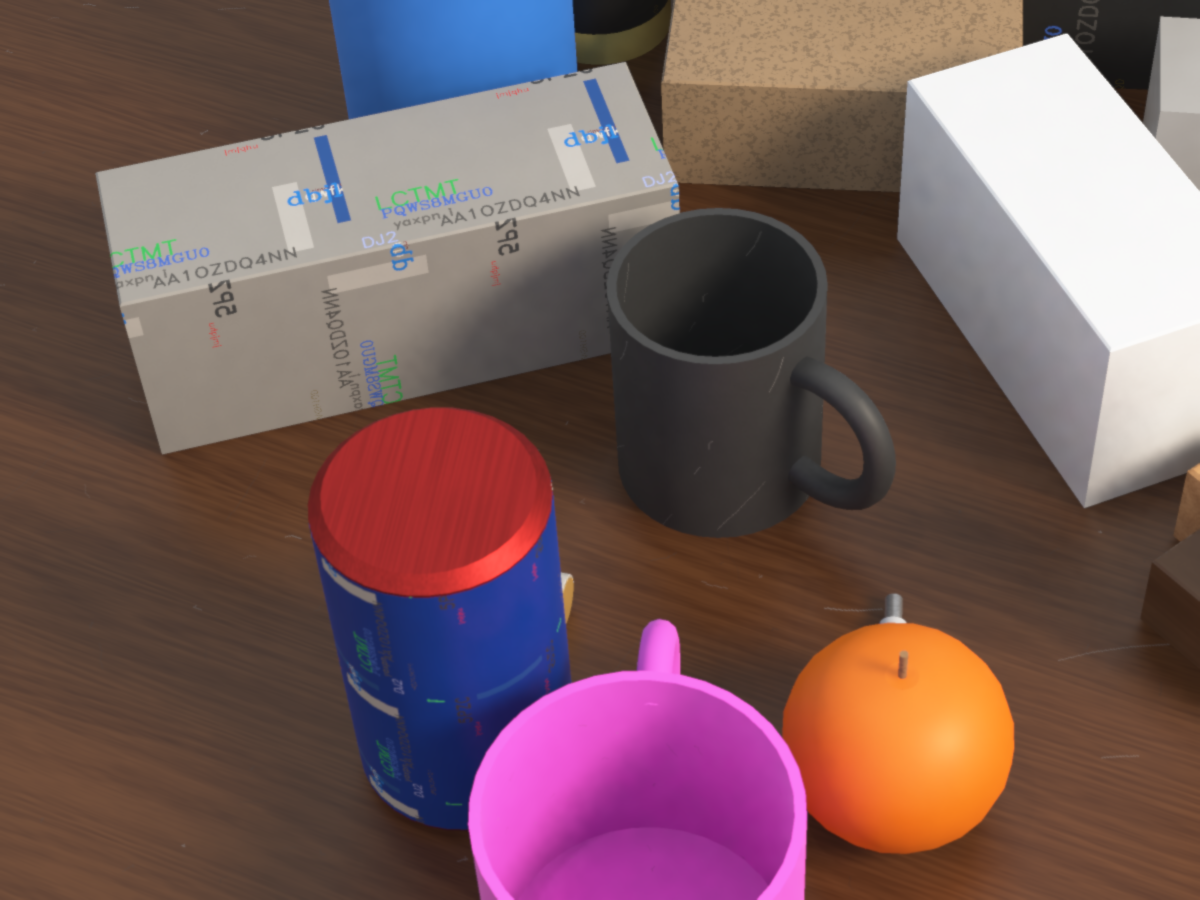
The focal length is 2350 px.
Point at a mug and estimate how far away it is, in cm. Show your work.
Location: (639, 793)
Edge pixels: (484, 759), (793, 759)
Apparent span = 793 − 484 = 309 px
Actual span ≈ 8.2 cm
Depth = focal length × actual span / apparent span = 2350 × 8.2 / 309 = 62.4 cm
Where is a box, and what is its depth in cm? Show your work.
Location: (380, 253)
Edge pixels: (122, 314), (678, 191)
Apparent span = √((678 − 122)² + (314 − 191)²) = 569 px
Actual span ≈ 18.5 cm
Depth = focal length × actual span / apparent span = 2350 × 18.5 / 569 = 76.4 cm
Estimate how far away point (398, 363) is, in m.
0.801
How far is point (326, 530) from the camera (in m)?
0.621
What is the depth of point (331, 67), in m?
0.937
